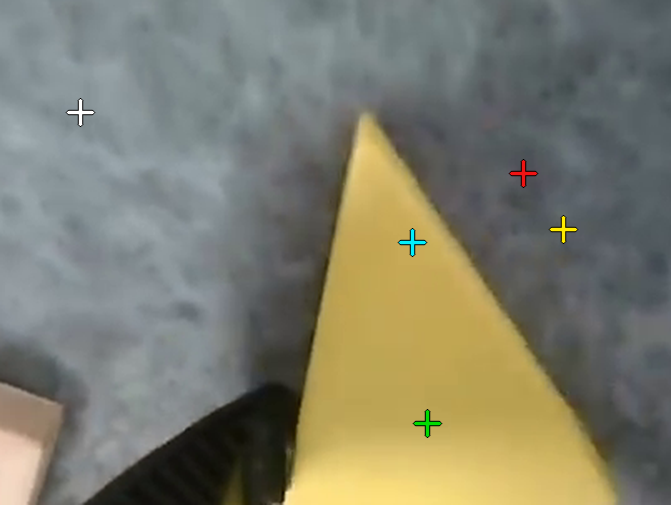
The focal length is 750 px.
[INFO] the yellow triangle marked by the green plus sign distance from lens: 4 inches
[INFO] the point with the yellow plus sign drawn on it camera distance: 4 inches
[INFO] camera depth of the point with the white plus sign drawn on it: 4 inches
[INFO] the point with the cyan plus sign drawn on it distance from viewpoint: 4 inches
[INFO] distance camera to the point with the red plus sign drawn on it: 4 inches
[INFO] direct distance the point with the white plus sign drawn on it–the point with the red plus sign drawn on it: 2 inches
